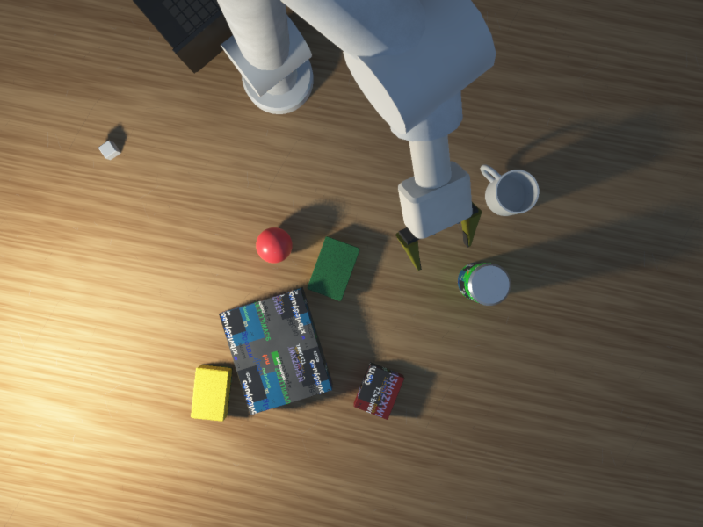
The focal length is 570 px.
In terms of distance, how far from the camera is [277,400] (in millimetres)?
1055

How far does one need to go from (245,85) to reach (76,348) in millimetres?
597

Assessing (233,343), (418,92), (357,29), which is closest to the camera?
(357,29)

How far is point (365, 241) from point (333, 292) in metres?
0.117

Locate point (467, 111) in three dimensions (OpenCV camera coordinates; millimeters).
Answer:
(221, -289, 1094)

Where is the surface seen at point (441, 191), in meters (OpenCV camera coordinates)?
(0.102, -0.081, 0.649)

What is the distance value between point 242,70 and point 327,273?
38.8 centimetres

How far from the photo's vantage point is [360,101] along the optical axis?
1093mm

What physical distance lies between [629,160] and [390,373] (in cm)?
61.2

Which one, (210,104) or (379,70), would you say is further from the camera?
(210,104)

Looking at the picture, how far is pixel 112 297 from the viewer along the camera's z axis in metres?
1.102

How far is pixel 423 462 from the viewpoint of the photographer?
43.74 inches

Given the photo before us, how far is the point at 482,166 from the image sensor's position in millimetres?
1044

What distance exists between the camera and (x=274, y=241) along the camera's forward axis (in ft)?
3.391

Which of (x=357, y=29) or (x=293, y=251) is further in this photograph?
(x=293, y=251)

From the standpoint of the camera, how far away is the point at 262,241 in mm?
1039

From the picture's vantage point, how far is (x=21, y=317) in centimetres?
110.3

